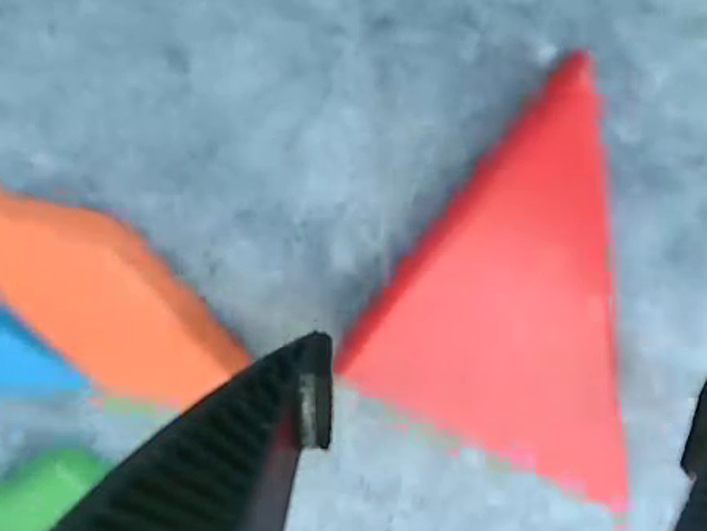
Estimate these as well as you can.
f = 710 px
the red triangle at column 517, row 314 distance from viewpoint - 4.7 inches
point column 292, row 78 z-depth - 4.1 inches
which farther point column 259, row 523 or point column 405, row 519 - point column 405, row 519
depth difference (point column 171, row 225 farther than point column 555, row 27) - 1.1 inches
viewer distance to point column 57, row 455 - 6.2 inches
